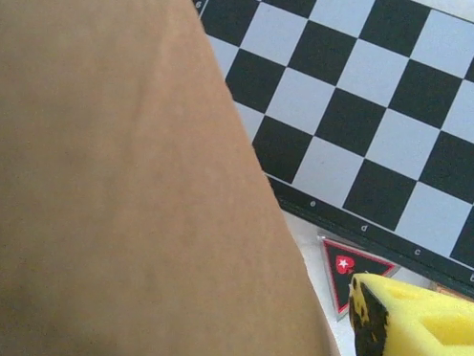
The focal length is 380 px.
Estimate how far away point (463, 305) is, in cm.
7.1
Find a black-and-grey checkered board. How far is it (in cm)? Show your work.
Position in the image: (384, 103)
Edges: (340, 233), (422, 5)
Span in the image = sqrt((422 - 340)^2 + (233 - 5)^2) = 242 px
Real span ≈ 17.6 cm
Depth = focal length * real span / span in the image = 380 * 17.6 / 242 = 27.6 cm
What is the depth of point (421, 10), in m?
0.271
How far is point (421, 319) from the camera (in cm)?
6.9
